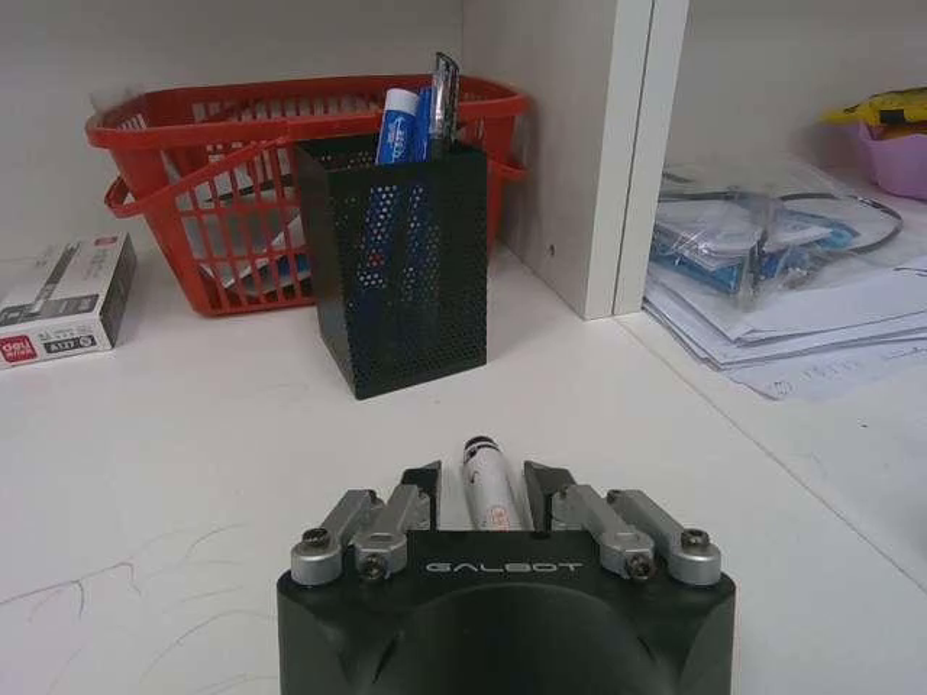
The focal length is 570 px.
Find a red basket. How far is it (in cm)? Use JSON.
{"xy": [189, 145], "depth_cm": 27.7}
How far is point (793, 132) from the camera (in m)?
0.586
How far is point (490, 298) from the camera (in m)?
0.361
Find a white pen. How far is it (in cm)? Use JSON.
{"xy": [487, 487], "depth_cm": 20.5}
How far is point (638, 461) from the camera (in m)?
0.234
